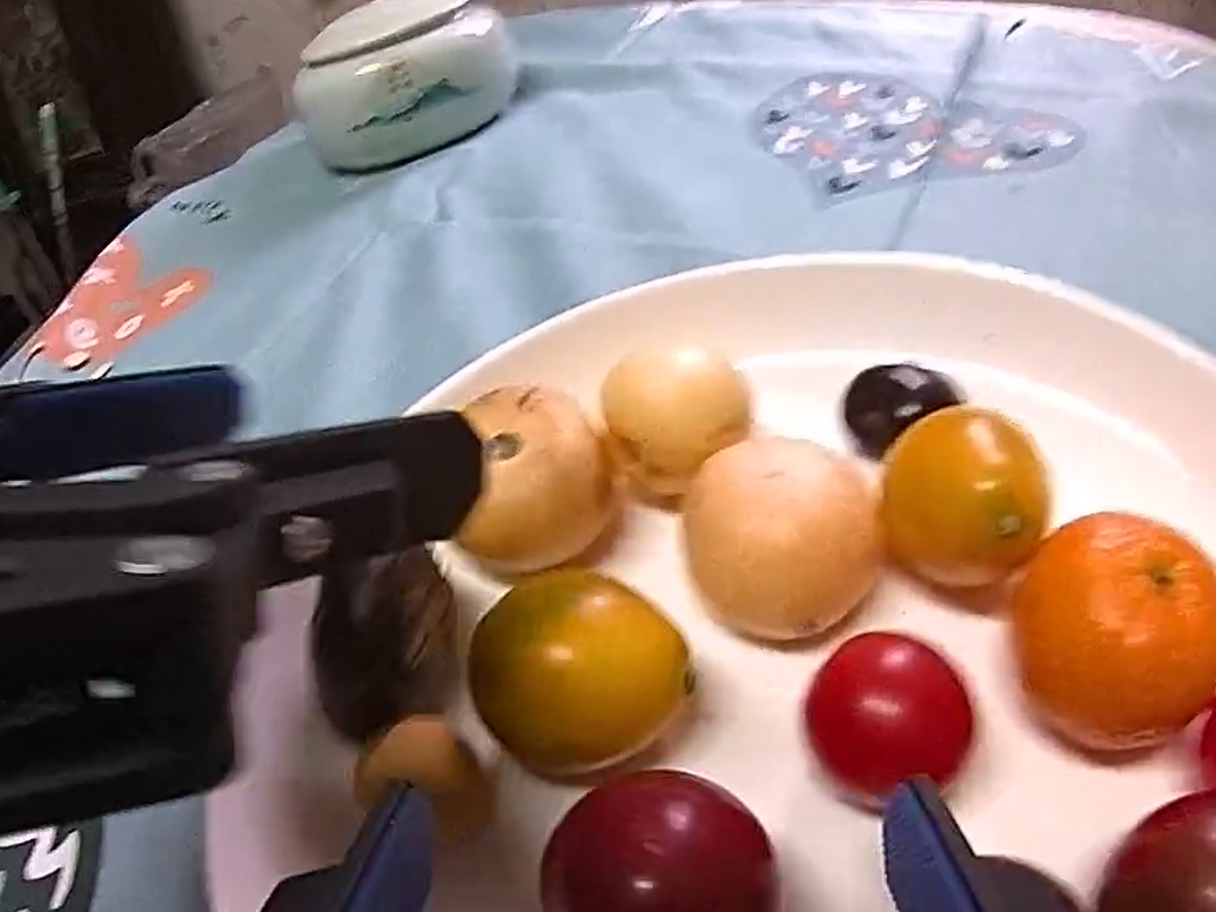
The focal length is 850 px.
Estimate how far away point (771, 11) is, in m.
0.50
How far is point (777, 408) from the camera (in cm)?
22.3
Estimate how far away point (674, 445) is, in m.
0.19
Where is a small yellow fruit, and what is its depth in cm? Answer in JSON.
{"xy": [671, 408], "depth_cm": 19.1}
